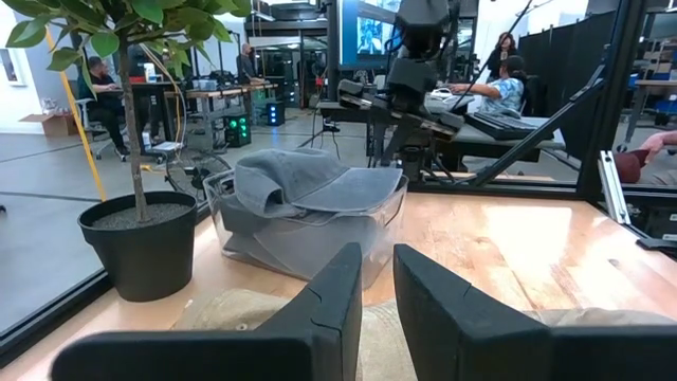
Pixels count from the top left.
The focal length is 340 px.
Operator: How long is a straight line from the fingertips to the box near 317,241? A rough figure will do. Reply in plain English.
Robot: Estimated at 27 centimetres.
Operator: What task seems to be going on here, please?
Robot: The gripper seems to be handling soft fabric items, perhaps sorting them into or out of the clear bin.
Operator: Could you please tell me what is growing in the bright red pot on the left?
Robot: The pot is actually black; it holds a small leafy tree.
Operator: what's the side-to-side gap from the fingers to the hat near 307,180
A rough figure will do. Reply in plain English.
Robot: Something like 5 centimetres left.
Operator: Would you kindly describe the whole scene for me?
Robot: A black two-fingered gripper is over a light wooden table with a clear bin of grey fabric items, some beige fabric and a potted plant. Behind the table is a busy workshop or lab, with a dark robotic arm, desks, computers and several people.
